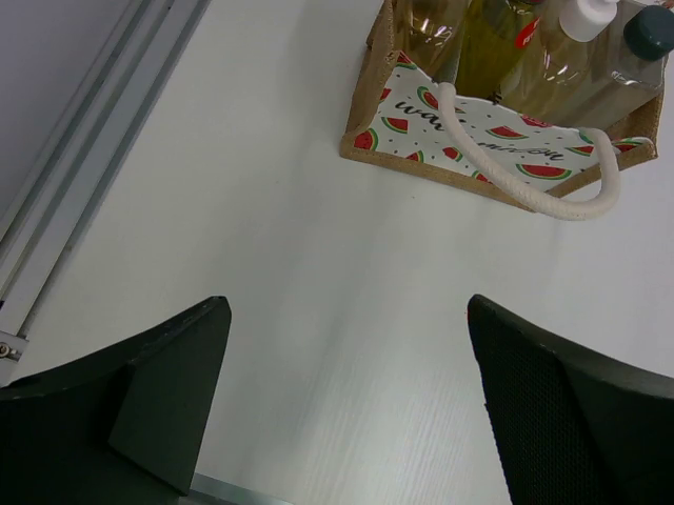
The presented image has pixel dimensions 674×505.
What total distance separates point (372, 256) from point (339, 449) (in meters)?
0.178

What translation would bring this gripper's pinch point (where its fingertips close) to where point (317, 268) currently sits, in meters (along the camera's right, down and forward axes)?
(-0.024, -0.004, 0.240)

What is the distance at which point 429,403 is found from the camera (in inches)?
15.00

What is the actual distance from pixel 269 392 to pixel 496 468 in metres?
0.222

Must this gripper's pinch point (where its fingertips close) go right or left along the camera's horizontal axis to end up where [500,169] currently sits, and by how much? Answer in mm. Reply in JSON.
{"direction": "right", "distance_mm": 81}

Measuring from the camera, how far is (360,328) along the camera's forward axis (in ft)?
1.262

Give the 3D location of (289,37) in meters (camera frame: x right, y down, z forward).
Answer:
(-0.056, -0.228, 0.431)

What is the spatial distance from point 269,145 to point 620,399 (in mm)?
381

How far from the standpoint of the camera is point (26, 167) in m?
0.371

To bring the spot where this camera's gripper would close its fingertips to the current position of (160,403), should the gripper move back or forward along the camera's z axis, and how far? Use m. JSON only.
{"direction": "back", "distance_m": 0.054}

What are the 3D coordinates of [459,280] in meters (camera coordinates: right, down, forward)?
(0.117, 0.027, 0.409)

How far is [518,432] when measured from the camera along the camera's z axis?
10.6 centimetres

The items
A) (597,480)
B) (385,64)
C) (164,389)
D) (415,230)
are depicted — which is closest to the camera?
(597,480)

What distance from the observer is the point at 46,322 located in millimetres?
343

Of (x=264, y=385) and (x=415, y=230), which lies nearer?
(x=264, y=385)

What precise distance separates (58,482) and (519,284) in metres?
0.419

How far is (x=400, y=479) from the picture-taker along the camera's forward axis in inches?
14.33

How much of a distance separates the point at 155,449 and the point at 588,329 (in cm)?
44.2

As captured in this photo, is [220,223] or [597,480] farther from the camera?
[220,223]

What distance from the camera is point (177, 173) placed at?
385 mm

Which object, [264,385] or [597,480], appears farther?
[264,385]

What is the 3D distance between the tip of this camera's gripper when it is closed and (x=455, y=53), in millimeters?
237

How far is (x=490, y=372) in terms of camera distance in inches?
4.96

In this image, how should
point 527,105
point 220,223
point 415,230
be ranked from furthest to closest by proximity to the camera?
1. point 415,230
2. point 220,223
3. point 527,105

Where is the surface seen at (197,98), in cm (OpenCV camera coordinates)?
(-14.3, -15.3, 40.3)

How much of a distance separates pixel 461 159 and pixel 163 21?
0.332 metres

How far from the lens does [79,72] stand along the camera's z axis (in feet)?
1.300
